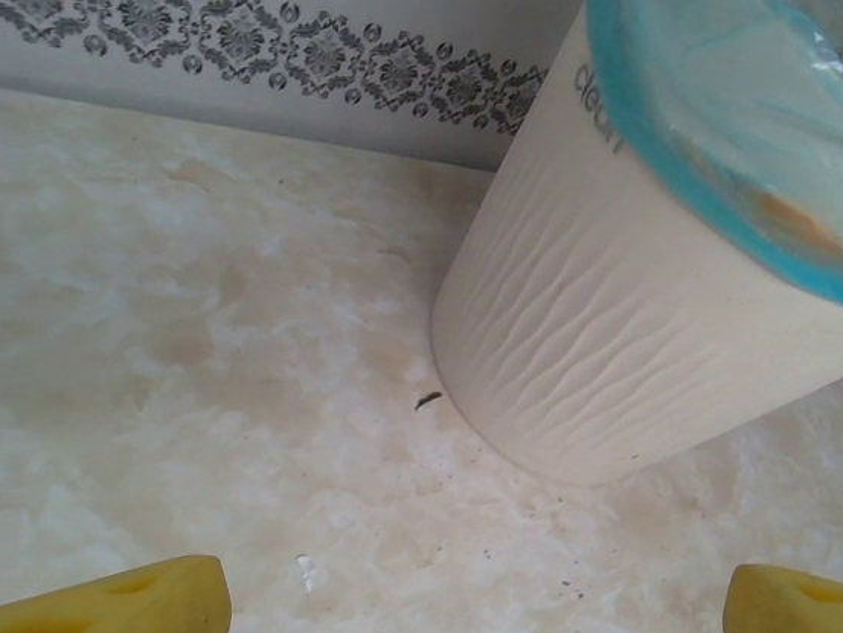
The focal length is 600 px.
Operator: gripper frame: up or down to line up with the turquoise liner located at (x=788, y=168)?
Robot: For pointing at the turquoise liner located at (x=788, y=168), the required vertical shift in gripper coordinates is up.
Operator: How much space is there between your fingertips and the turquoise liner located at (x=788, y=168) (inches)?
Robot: About 7.0 in from the turquoise liner located at (x=788, y=168).
